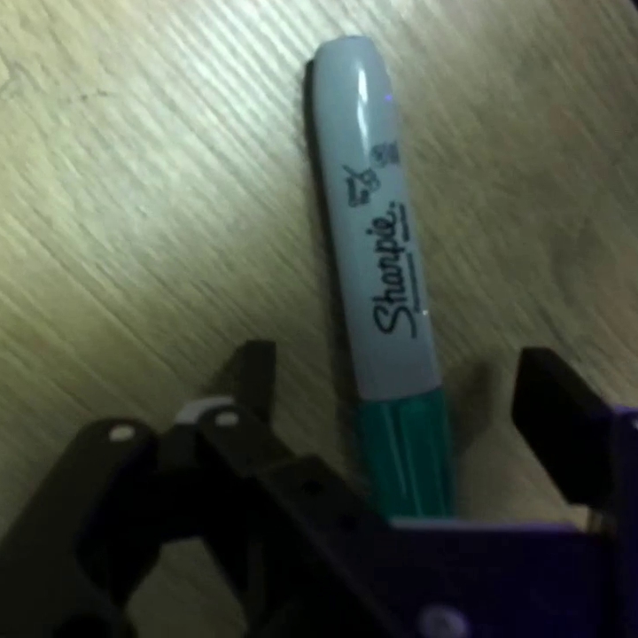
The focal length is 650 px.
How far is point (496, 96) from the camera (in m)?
0.174
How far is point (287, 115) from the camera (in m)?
0.165
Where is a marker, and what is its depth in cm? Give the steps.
Position in the image: (404, 413)
Endpoints: (340, 284), (423, 272)
Apparent size = sqrt((423 - 340)^2 + (284 - 272)^2) = 84 px
Real size ≈ 2.1 cm
Depth = focal length * real size / apparent size = 650 * 2.1 / 84 = 16.2 cm
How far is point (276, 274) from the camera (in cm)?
16.9
